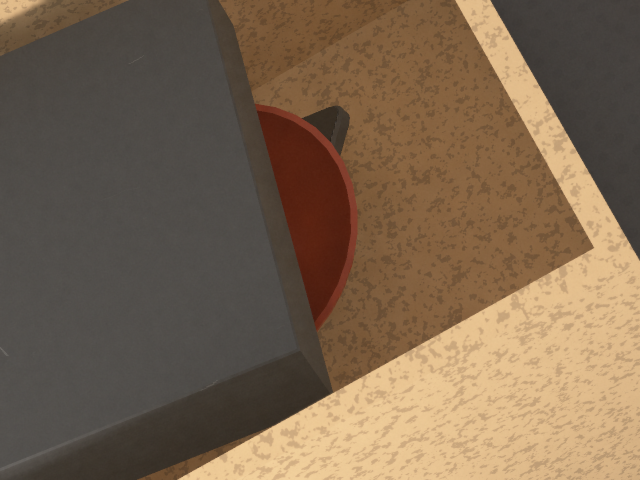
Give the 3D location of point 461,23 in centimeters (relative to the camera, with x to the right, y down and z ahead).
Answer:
(7.1, -10.9, 100.3)

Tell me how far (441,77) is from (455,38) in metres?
0.022

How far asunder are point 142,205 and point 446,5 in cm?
26.2

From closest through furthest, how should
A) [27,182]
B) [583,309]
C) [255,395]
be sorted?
[583,309] < [255,395] < [27,182]

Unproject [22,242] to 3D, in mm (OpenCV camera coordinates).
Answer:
(-123, 1, 824)

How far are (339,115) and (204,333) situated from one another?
8.00 inches

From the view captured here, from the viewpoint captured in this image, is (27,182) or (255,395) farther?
(27,182)

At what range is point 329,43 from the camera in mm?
1023

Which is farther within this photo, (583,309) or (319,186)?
(319,186)

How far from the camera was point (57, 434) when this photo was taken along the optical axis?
76.3cm

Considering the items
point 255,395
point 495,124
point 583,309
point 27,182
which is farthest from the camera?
point 495,124

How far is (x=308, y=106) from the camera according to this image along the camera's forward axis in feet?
3.330

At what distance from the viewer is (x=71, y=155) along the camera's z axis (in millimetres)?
842

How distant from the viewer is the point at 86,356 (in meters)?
0.779

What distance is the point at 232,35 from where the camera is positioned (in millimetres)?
894

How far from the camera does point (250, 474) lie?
707mm

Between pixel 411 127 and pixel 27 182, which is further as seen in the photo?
pixel 411 127

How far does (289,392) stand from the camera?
76.6 centimetres

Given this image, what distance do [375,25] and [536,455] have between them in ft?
0.992

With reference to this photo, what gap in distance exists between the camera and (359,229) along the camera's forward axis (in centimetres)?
97.8

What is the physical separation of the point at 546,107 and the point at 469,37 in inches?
11.13

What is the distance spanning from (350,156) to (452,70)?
67mm

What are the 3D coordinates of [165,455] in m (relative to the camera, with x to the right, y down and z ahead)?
(-0.061, 0.085, 0.780)
